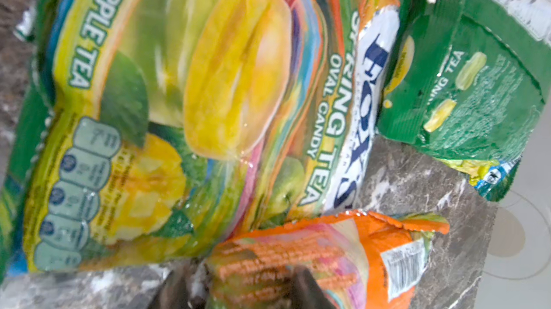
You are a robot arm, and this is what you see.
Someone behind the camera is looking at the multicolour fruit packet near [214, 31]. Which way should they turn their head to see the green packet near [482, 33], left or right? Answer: Right.
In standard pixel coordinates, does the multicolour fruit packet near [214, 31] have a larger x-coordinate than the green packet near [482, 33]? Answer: No.
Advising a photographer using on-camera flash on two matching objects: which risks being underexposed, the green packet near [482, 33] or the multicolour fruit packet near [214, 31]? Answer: The green packet.
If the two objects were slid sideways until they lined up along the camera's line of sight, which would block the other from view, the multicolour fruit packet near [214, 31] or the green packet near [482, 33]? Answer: The multicolour fruit packet.
